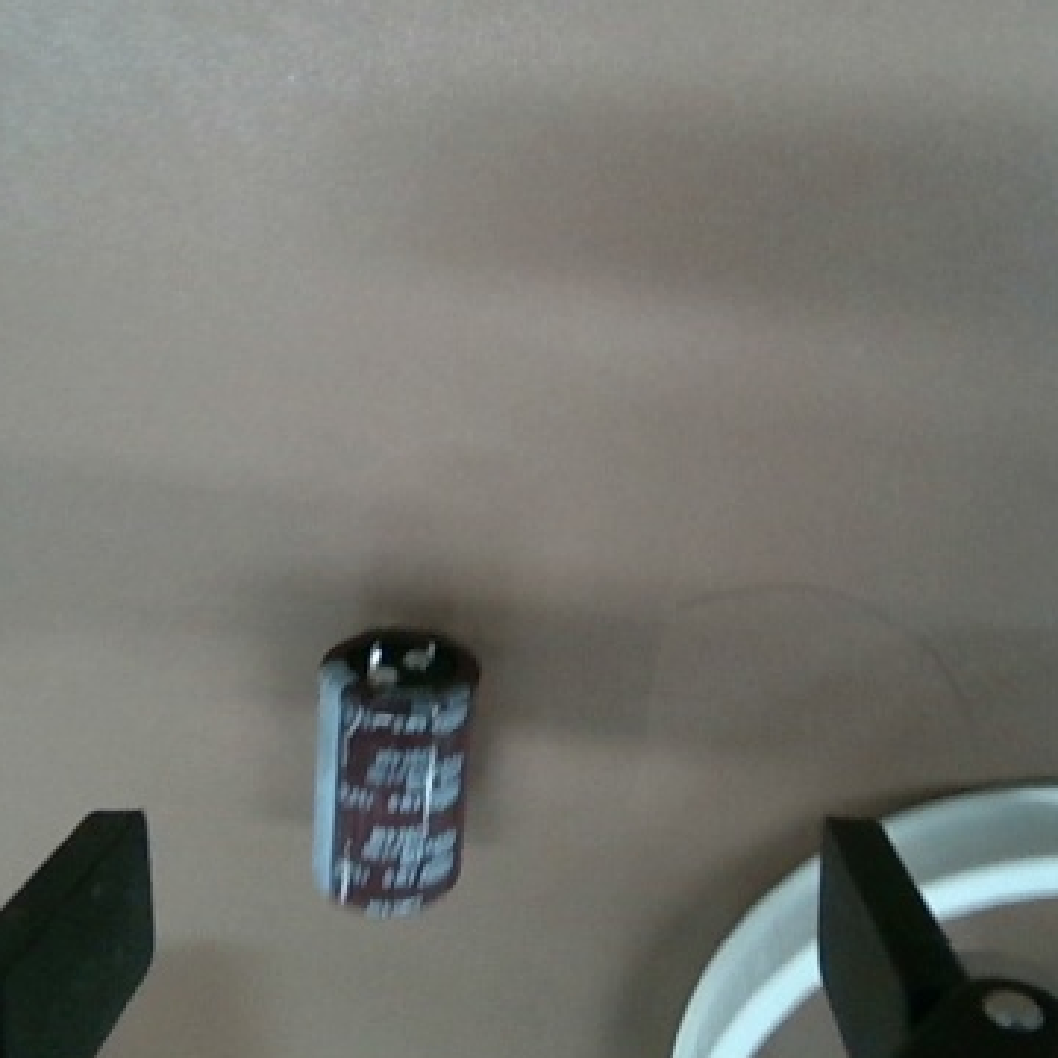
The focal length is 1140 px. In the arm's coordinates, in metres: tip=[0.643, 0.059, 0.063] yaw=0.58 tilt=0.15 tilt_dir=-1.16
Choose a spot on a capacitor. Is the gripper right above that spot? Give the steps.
Capacitor: pixel (392, 686)
Where the gripper would land: (513, 673)
Gap right in the picture ≈ -0.021 m
Gap up in the picture ≈ 0.008 m
Picture right, in the arm's axes = (cos(yaw), sin(yaw)) = (cos(0.58), sin(0.58)) = (0.836, 0.548)
Picture up, in the arm's axes = (-sin(yaw), cos(yaw)) = (-0.548, 0.836)
Move = gap right × picture right + gap up × picture up = -0.021 × (0.836, 0.548) + 0.008 × (-0.548, 0.836) = (-0.022, -0.005) m
New position = tip + move = (0.643, 0.059) + (-0.022, -0.005) = (0.621, 0.054) m
Distance to move = √((-0.022)² + (-0.005)²) = 0.023 m
Lined up (within 0.02 m)? 0.023 ≥ 0.02, so no
